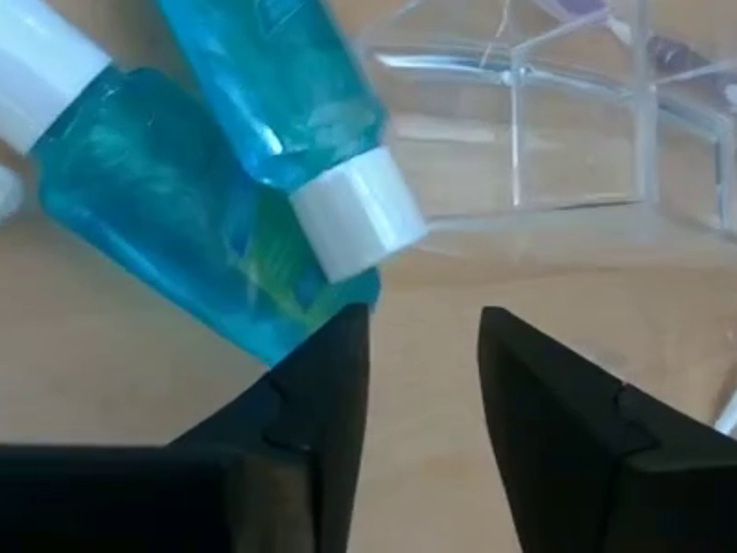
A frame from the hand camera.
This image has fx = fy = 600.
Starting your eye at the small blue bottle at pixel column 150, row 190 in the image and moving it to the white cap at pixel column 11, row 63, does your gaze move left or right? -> Left
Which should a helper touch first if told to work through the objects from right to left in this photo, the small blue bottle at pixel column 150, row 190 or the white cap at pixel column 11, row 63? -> The small blue bottle
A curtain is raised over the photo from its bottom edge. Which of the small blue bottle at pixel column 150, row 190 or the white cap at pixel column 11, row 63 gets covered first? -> The small blue bottle
